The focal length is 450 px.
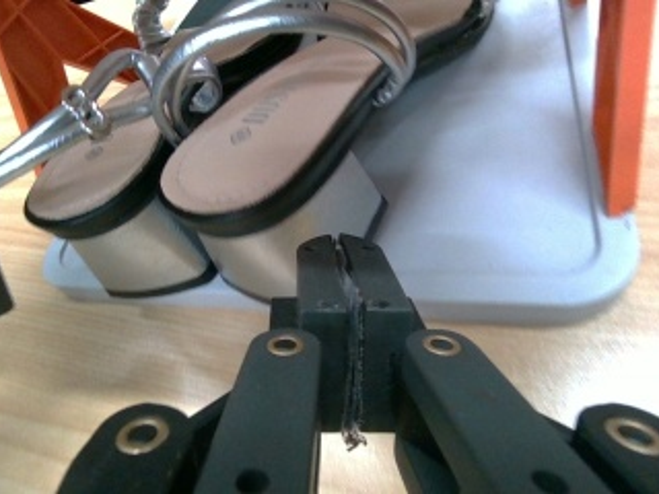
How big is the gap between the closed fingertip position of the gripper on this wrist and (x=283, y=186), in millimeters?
26

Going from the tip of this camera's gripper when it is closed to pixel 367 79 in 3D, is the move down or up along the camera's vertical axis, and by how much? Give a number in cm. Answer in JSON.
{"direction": "up", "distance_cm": 5.8}

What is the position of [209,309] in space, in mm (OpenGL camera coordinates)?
(-49, -25, -178)

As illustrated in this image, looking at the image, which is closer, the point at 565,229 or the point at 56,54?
the point at 565,229

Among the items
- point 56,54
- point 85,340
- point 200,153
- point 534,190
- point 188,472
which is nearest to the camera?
point 188,472

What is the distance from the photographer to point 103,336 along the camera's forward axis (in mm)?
187

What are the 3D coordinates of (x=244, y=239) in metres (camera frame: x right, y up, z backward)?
(-0.024, 0.002, -0.124)

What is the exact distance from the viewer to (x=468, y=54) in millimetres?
201

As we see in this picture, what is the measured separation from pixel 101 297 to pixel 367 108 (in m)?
0.144

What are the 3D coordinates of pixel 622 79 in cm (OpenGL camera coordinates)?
(7.8, 4.5, -12.5)

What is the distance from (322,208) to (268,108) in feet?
0.142

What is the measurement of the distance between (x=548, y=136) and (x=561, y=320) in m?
0.068

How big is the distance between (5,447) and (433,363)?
191 millimetres

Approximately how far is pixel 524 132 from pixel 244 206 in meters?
0.112

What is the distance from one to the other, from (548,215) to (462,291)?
0.038m

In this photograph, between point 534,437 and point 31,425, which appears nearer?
point 534,437

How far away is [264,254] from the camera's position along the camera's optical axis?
0.118m

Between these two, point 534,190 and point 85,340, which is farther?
point 85,340

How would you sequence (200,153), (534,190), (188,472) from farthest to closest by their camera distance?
1. (534,190)
2. (200,153)
3. (188,472)

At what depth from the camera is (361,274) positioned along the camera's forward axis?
0.085 metres

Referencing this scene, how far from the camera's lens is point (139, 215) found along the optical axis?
13.9 centimetres

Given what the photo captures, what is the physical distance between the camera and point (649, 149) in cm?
16.0

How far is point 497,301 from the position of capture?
0.448 feet

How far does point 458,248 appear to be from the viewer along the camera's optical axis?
15.0 cm

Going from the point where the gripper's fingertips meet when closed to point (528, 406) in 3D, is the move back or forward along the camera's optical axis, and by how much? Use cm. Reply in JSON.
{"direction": "back", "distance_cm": 5.4}

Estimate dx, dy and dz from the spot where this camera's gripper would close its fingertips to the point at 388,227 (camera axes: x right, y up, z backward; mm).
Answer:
(20, 13, -51)

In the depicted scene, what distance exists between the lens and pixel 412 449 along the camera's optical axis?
0.071 m
